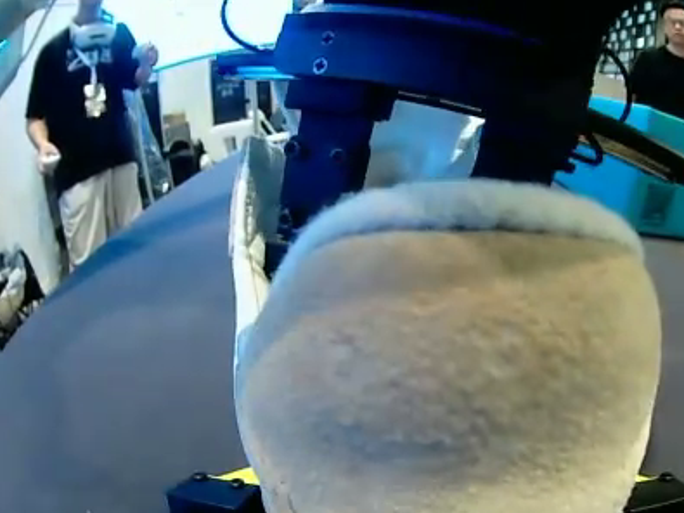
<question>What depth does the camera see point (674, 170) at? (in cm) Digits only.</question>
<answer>6.2</answer>
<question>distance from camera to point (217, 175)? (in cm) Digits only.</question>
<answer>66.5</answer>
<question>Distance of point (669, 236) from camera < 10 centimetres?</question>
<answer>no</answer>
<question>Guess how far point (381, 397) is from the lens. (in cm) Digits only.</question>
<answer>4.6</answer>
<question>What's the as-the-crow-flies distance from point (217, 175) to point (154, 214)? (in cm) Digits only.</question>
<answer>18.5</answer>
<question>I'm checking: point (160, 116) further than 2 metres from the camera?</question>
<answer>yes</answer>
